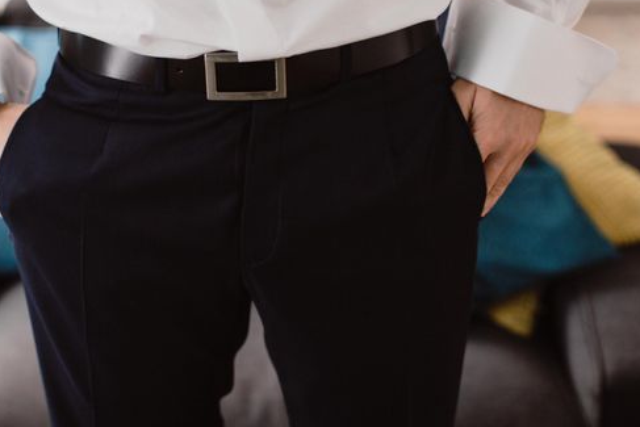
Query: In the real world, how long is the silver belt buckle at (x=247, y=93)?
A. 95 millimetres
B. 134 millimetres
C. 67 millimetres
Result: C
Query: How wide is the french cuff at (x=522, y=53) where the fingers would close on it?
A. 75 millimetres
B. 45 millimetres
C. 124 millimetres
D. 27 millimetres
Result: A
Query: How broad is the black leather belt at (x=247, y=75)?
A. 40 millimetres
B. 312 millimetres
C. 80 millimetres
D. 158 millimetres
Result: A
Query: Camera-to-black leather belt at (x=247, y=75) range?
A. 2526 millimetres
B. 670 millimetres
C. 1623 millimetres
D. 1043 millimetres
Result: D
Query: What distance separates the silver belt buckle at (x=247, y=93) from the camera?
A. 218 millimetres
B. 618 millimetres
C. 367 millimetres
D. 1042 millimetres
Result: D
